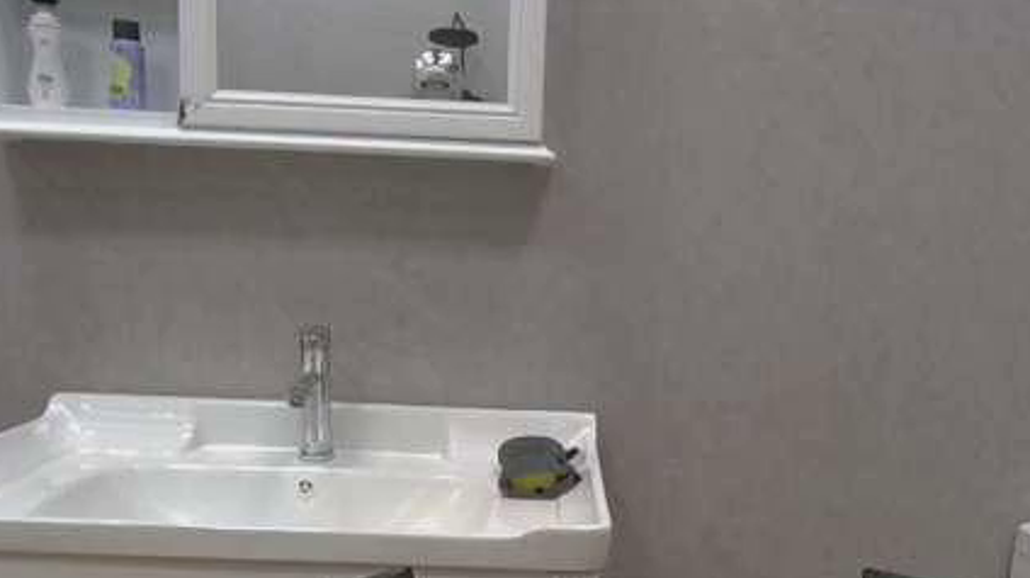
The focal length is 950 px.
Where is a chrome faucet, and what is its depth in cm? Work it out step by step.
Position in the image: (309, 392)
Opposite edges: (308, 326), (313, 459)
Apparent size = √((313 - 308)² + (459 - 326)²) = 133 px
Actual size ≈ 19.6 cm
Distance from the camera = focal length × actual size / apparent size = 950 × 19.6 / 133 = 140.0 cm
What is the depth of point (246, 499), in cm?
131.4
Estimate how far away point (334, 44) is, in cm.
129.5
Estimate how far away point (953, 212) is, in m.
1.439
